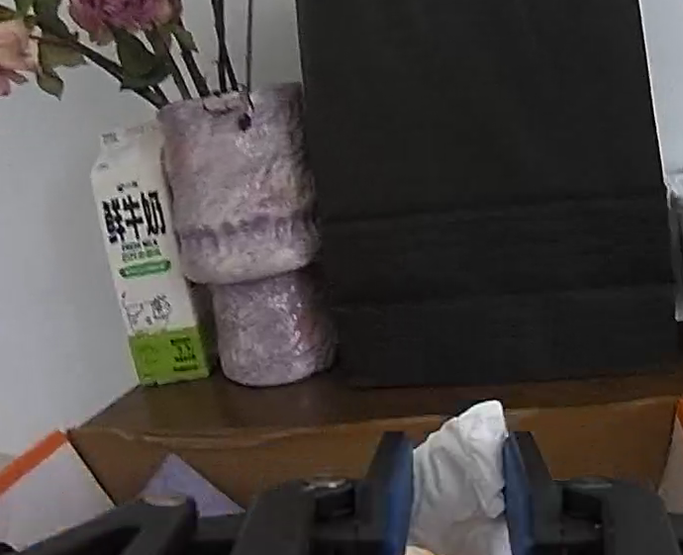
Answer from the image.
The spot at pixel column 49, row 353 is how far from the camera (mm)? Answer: It's roughly 870 mm from the lens.
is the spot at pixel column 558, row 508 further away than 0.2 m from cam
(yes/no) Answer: no
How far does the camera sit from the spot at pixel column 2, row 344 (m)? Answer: Maybe 0.904 m.
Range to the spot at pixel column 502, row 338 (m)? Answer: Roughly 0.529 m from the viewpoint.
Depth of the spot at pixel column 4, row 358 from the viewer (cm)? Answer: Roughly 90.9 cm.
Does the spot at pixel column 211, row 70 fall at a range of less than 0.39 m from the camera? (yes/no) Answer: no
